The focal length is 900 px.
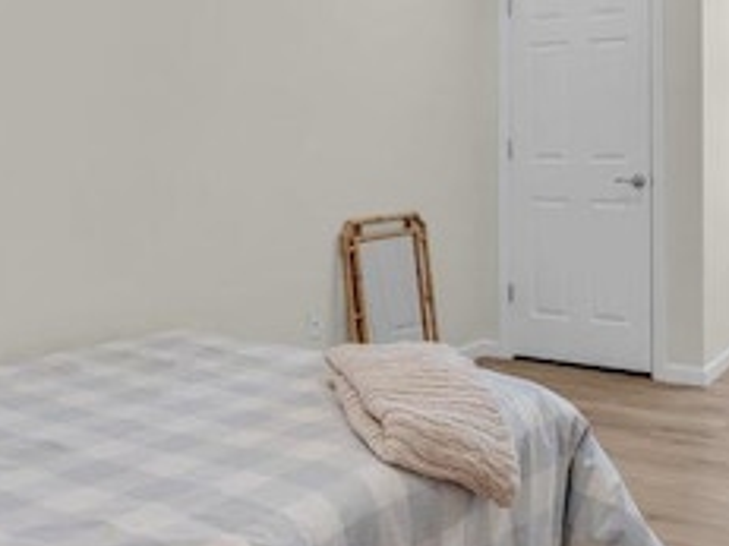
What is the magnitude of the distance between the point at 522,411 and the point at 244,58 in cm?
182

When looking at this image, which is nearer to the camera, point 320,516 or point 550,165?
point 320,516

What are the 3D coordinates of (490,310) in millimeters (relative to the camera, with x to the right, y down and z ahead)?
(678, 181, 4714)

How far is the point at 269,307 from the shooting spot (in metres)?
3.53

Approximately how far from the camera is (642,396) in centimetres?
404

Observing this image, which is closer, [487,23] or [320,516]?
[320,516]

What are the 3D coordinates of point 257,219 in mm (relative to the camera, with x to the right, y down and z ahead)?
(-376, -216, 3438)

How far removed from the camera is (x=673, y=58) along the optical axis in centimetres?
401

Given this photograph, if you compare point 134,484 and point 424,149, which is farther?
point 424,149

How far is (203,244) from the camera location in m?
3.24

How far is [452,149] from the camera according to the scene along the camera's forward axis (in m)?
4.41

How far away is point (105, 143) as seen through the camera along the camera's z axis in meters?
2.88

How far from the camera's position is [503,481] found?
1889 millimetres

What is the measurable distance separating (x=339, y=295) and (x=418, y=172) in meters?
0.77

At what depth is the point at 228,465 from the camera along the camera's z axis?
1.85 metres

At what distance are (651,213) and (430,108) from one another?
46.1 inches

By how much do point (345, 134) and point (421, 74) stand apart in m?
0.63

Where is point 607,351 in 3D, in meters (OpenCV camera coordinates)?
(1.22, 0.38, 4.42)

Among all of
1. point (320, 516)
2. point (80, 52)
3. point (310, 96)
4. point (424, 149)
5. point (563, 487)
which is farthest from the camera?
point (424, 149)

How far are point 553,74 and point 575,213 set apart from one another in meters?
0.72

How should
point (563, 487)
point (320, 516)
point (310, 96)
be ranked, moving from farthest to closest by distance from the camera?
point (310, 96), point (563, 487), point (320, 516)

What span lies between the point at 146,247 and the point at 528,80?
229cm

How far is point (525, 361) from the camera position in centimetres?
471
